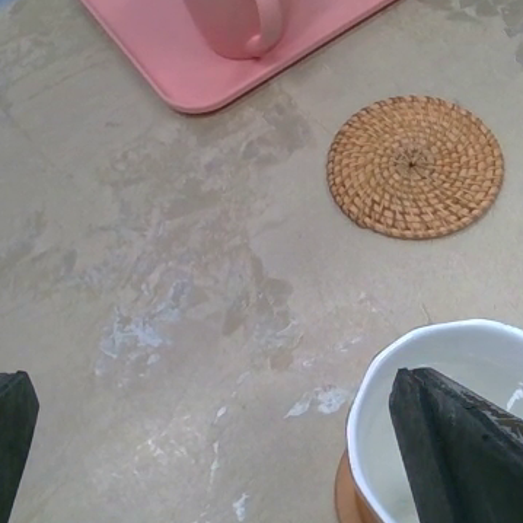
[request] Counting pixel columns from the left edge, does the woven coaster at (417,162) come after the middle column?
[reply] yes
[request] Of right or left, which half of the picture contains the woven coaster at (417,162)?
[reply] right
